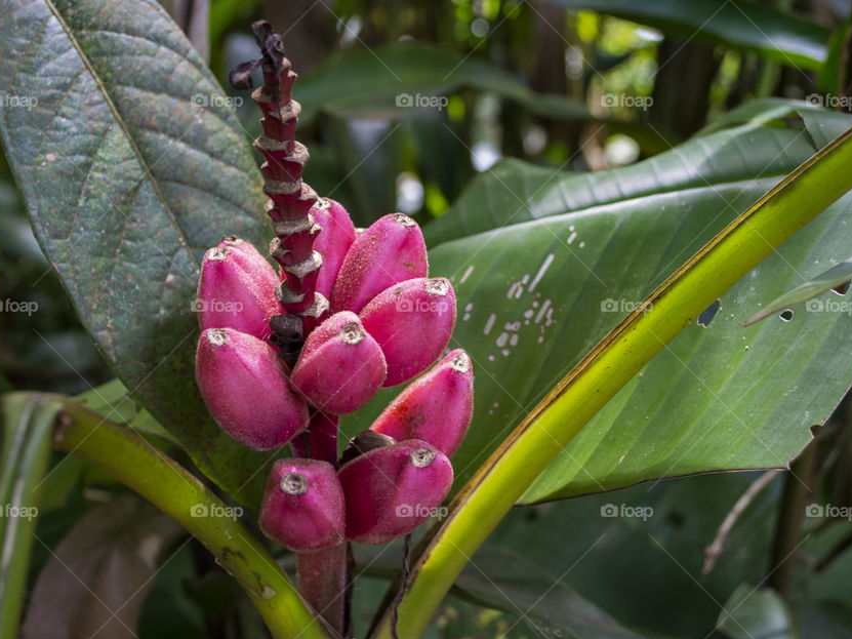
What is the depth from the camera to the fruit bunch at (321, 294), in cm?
45.5
